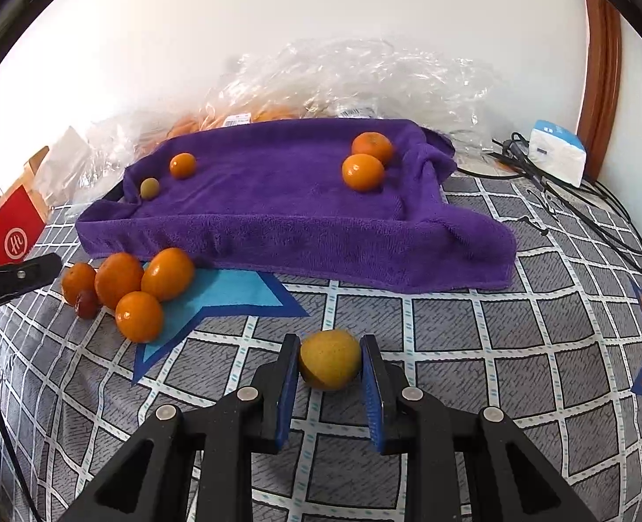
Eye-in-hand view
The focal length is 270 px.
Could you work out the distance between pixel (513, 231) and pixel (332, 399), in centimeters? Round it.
18 centimeters.
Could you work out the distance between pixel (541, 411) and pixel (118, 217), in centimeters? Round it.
38 centimeters.
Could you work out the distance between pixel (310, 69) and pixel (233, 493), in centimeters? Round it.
46 centimeters.
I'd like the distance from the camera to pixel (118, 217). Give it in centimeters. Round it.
23 centimeters.
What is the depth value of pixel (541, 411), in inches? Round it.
3 inches.
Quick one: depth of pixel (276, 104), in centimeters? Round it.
37 centimeters.
